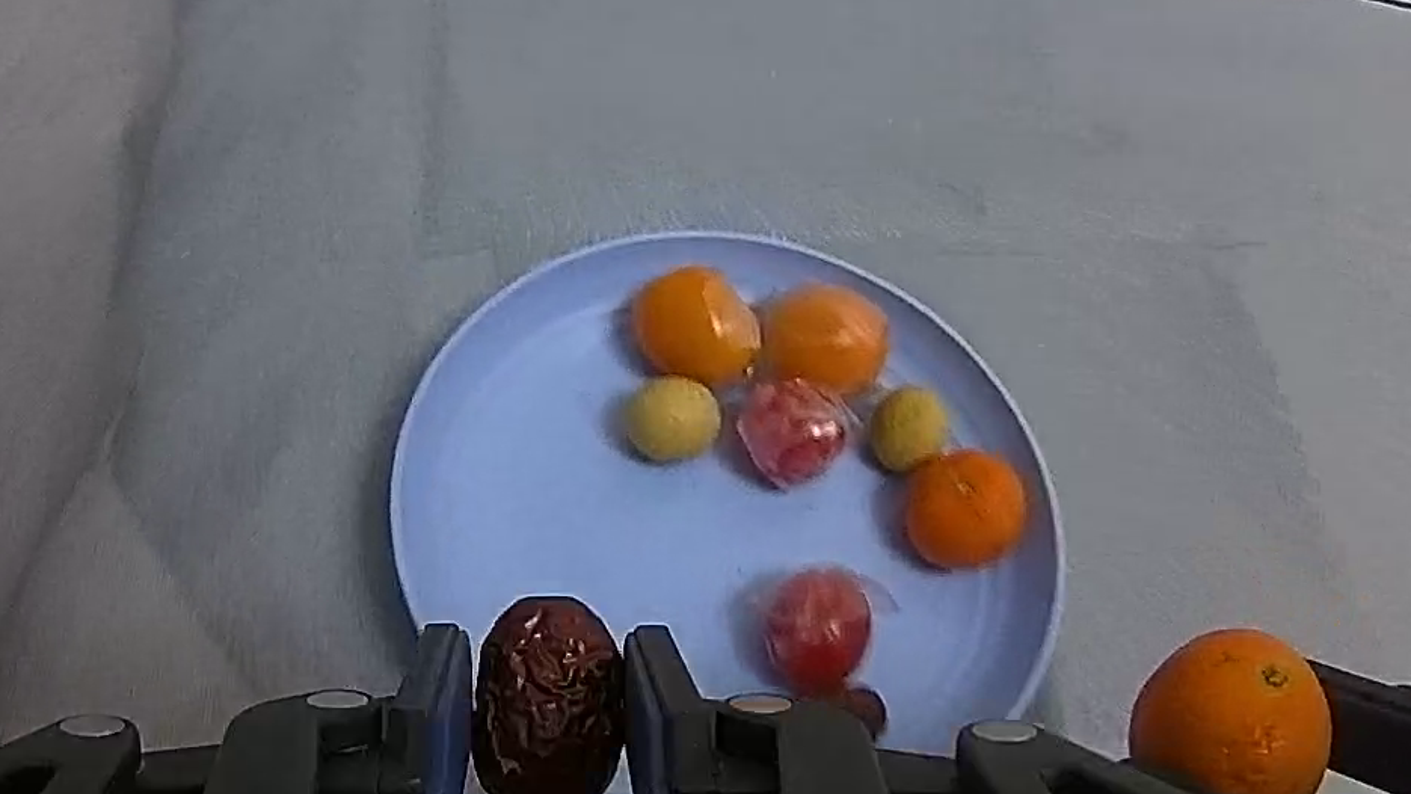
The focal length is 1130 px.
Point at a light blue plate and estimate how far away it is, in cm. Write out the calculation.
Pixel: (522, 491)
Edges: (419, 387), (1061, 551)
Size in pixels = √((1061 - 419)² + (551 - 387)²) = 663 px
Real size ≈ 20.0 cm
Depth = focal length × real size / size in pixels = 1130 × 20.0 / 663 = 34.1 cm
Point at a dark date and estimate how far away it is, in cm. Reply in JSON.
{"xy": [548, 737], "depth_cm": 13.6}
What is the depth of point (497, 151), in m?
0.422
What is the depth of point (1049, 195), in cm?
42.8
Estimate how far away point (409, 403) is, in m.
0.323
